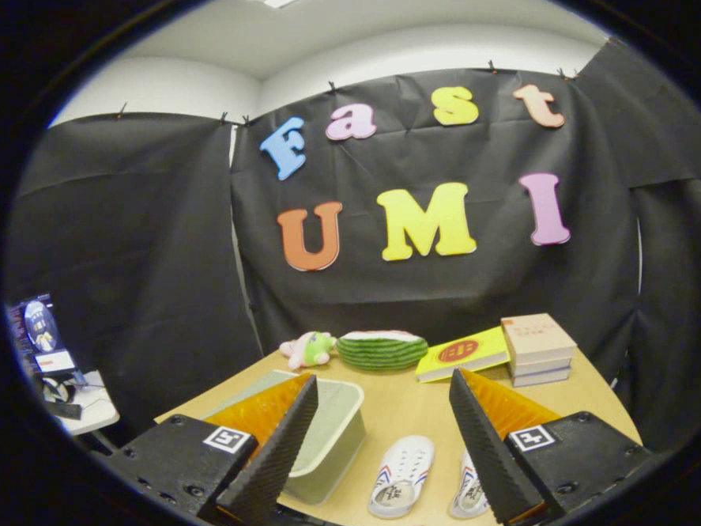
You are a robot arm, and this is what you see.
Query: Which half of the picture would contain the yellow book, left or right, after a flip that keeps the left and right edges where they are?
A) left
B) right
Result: B)
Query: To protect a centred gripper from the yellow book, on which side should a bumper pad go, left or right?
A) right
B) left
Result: A)
